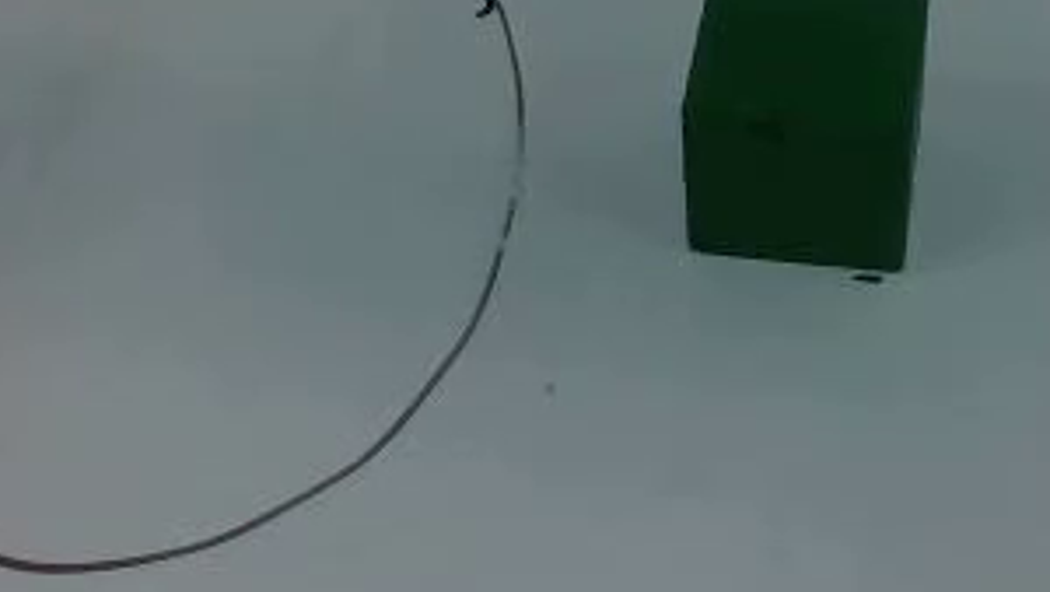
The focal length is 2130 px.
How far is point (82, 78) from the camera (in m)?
0.549
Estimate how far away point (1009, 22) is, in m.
0.538
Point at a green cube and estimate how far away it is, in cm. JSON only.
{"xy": [810, 117], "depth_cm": 45.1}
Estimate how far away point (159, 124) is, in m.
0.535
